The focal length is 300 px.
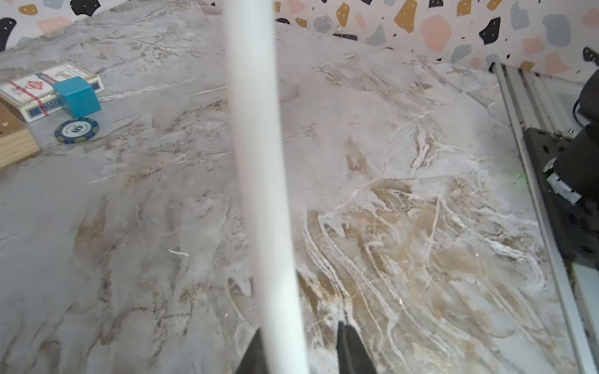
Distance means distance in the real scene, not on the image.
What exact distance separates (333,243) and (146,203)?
171mm

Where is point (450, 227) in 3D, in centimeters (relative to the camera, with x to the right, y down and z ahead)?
(14.7, 3.6, 29.0)

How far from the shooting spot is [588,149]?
11.45 inches

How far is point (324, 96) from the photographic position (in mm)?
422

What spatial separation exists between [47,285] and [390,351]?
9.74 inches

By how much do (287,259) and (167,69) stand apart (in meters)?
0.443

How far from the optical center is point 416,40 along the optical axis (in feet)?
1.893

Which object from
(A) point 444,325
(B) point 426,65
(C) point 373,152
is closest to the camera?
(A) point 444,325

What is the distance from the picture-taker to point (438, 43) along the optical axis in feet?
1.867

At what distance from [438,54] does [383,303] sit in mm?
526

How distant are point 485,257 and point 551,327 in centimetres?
6.4

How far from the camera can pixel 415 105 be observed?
1.413 ft

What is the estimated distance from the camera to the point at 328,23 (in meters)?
0.610

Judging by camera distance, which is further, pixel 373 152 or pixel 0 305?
pixel 373 152

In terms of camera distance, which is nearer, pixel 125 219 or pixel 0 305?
pixel 0 305

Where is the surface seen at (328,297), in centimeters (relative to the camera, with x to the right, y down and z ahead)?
(2.3, 7.9, 23.5)

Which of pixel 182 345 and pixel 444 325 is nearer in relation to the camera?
pixel 182 345

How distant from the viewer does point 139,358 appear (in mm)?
199

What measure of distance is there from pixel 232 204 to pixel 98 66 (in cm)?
31.1

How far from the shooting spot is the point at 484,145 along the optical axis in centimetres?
38.3

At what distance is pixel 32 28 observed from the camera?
466 mm

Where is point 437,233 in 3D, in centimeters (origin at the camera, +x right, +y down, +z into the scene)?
(13.1, 4.1, 28.3)

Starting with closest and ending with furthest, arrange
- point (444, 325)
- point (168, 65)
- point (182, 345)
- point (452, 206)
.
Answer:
point (182, 345)
point (444, 325)
point (452, 206)
point (168, 65)
